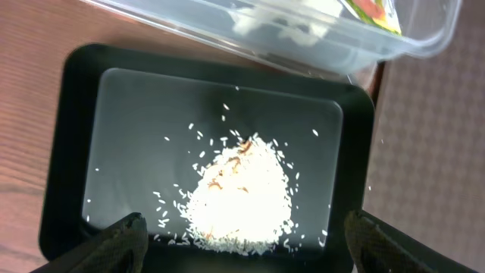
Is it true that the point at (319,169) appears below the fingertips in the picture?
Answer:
no
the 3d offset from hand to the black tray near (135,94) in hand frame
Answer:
106 millimeters to the left, 4 millimeters up and 163 millimeters forward
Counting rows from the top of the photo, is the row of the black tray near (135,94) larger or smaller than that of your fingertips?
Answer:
smaller
